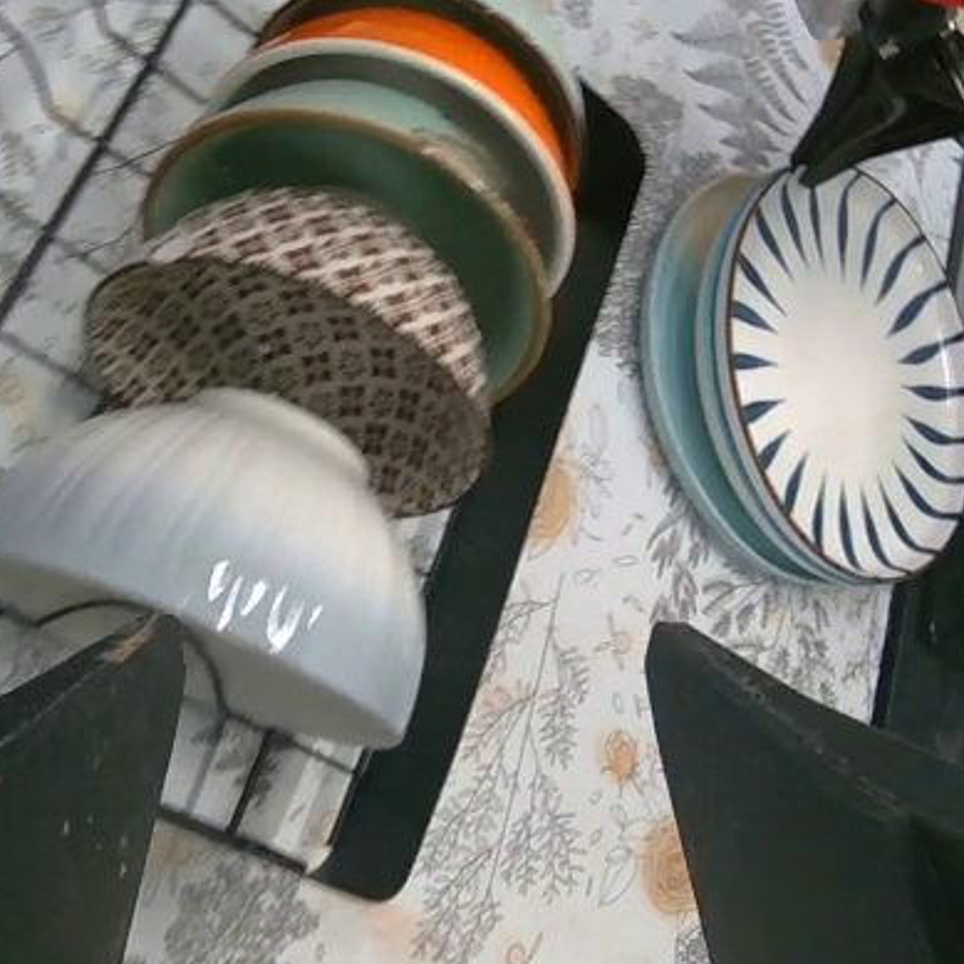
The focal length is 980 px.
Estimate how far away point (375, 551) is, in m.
0.22
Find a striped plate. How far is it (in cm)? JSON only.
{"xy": [846, 377], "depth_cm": 49.9}
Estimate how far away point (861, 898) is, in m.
0.08
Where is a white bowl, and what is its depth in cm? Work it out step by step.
Location: (224, 514)
Endpoints: (33, 451), (426, 635)
Apparent size = sqrt((426 - 33)**2 + (635 - 451)**2) = 434 px
Physical size ~ 9.8 cm
Depth = focal length * physical size / apparent size = 980 * 9.8 / 434 = 22.1 cm
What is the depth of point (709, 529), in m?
0.45
